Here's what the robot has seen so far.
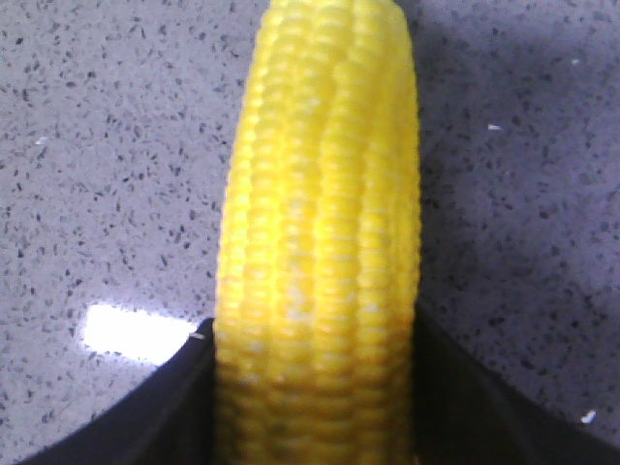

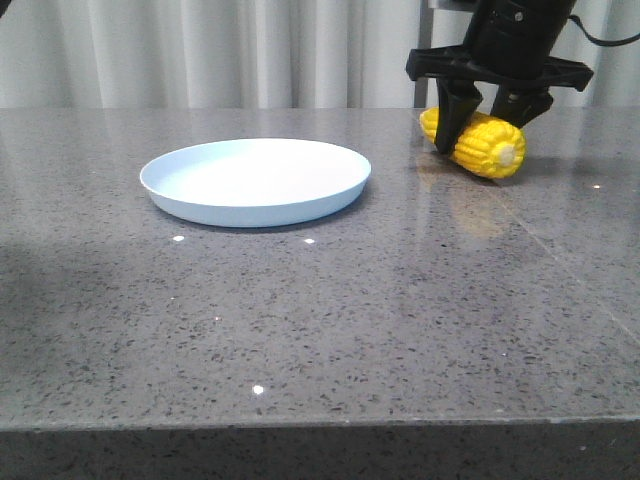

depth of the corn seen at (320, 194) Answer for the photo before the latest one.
The corn seen at (320, 194) is at a depth of 9.2 cm.
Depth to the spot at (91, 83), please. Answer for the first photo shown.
The camera is separated from the spot at (91, 83) by 14.8 cm.
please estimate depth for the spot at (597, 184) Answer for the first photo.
The camera is separated from the spot at (597, 184) by 13.3 cm.
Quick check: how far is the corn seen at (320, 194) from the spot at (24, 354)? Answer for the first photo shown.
As the crow flies, the corn seen at (320, 194) to the spot at (24, 354) is 11.3 cm.
